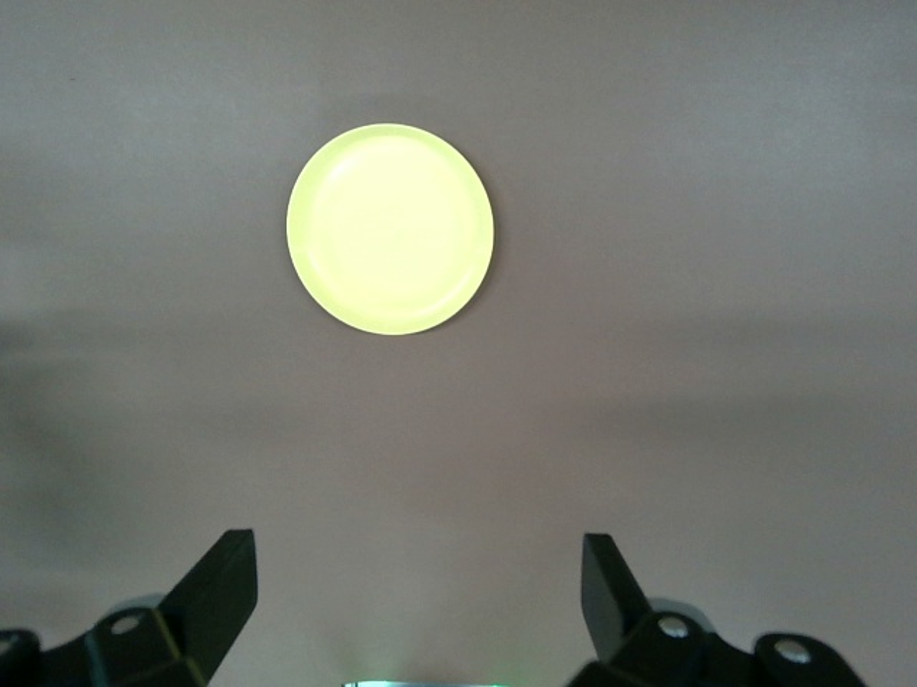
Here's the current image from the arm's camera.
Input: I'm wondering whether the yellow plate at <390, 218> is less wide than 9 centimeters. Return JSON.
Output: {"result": false}
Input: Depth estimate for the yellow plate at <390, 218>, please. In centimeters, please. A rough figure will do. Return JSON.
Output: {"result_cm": 50}
